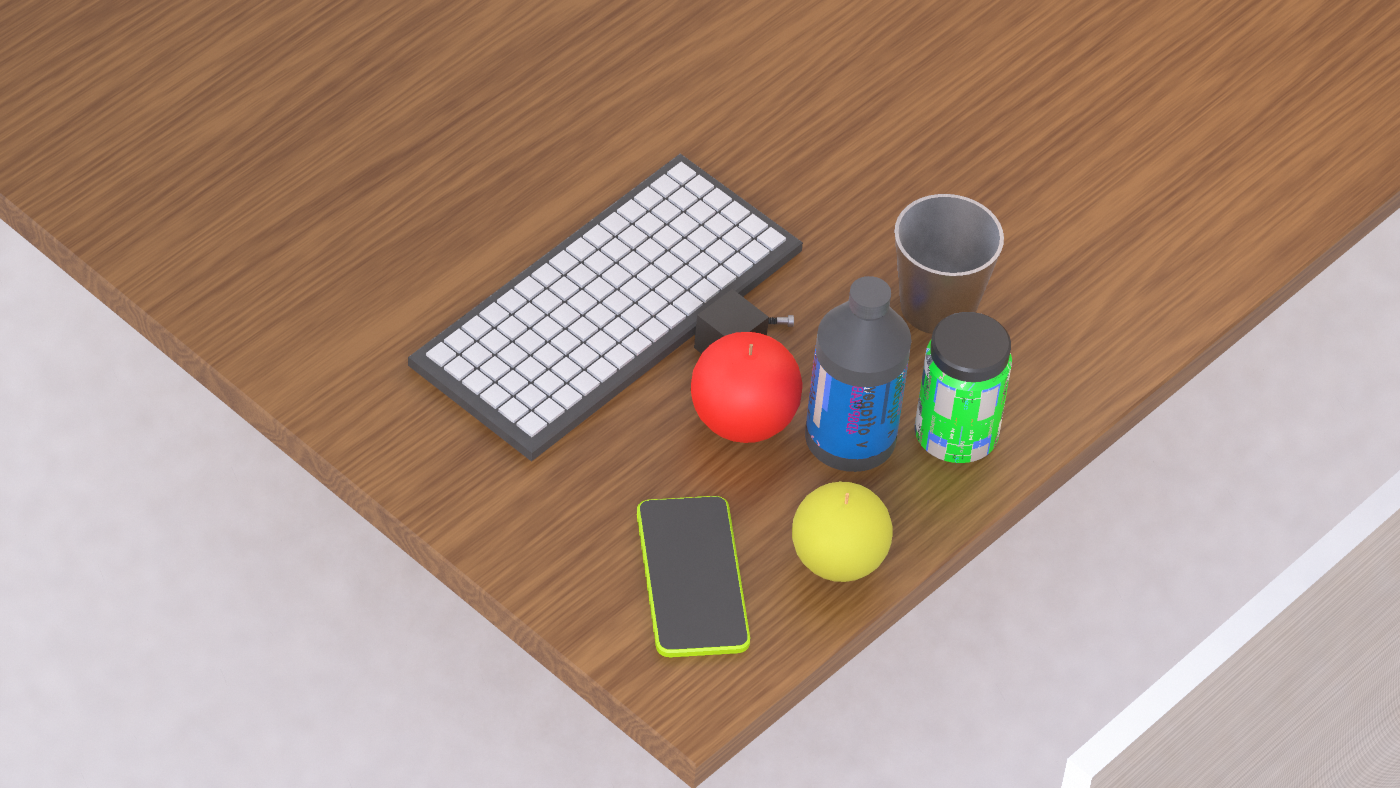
how far away is the cup at (944, 257) from the camera in this shot
=> Somewhere near 11.9 ft.
Judge whether the point at (535, 272) lies more than 20 ft away from the camera. Reply YES or NO.
=> NO
Of the two, the bottle at (858, 380) and the point at (92, 722), which is closest to the camera?
=> It's the bottle at (858, 380).
